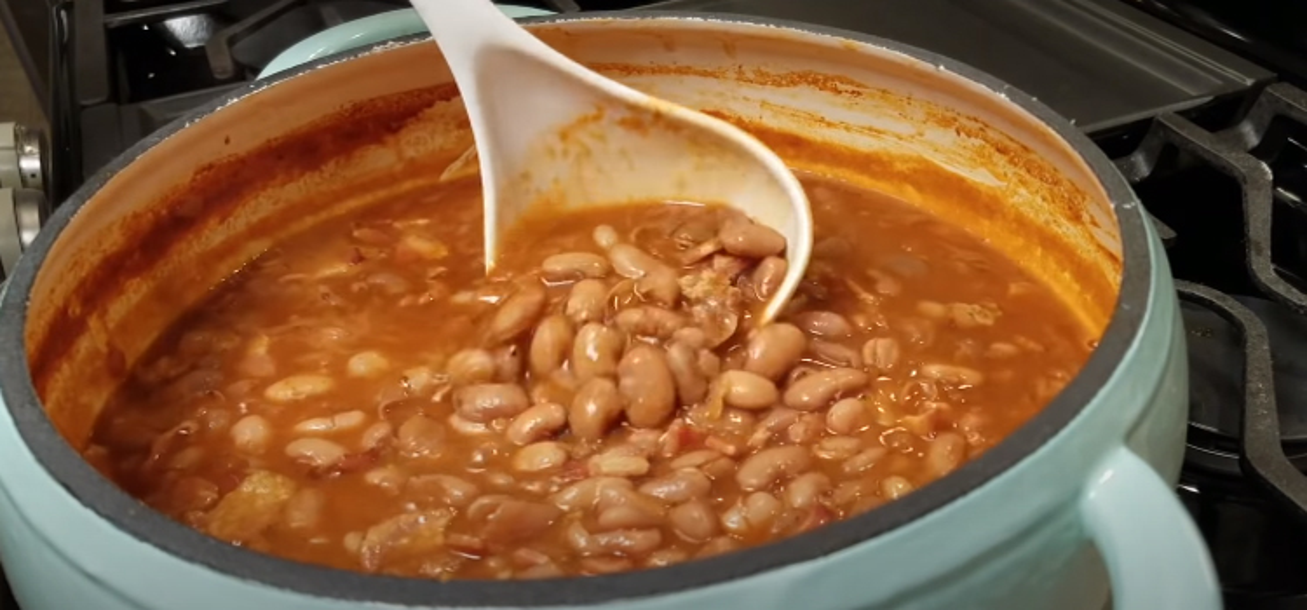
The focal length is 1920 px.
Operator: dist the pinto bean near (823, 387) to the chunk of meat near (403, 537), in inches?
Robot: 3.7
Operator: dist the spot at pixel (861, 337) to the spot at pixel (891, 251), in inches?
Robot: 1.5
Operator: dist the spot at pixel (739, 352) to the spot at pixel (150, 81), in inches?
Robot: 8.1
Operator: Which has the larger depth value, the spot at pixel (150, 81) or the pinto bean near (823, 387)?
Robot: spot at pixel (150, 81)
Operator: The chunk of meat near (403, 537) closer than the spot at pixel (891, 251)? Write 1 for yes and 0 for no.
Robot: 1
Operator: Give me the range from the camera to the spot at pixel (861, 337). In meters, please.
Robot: 0.432
